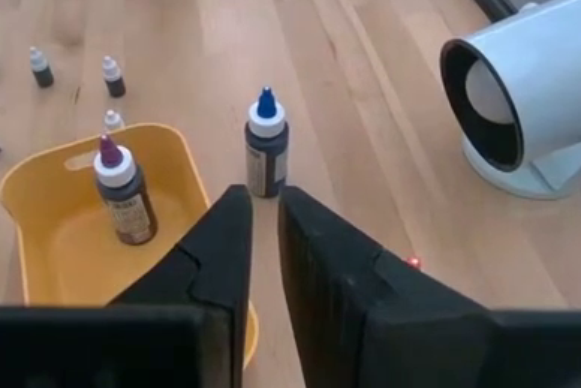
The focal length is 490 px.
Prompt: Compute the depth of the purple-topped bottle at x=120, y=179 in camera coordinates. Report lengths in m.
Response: 0.341

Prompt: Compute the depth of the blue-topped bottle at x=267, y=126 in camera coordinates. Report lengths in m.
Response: 0.365

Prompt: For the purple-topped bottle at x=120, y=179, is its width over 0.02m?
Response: yep

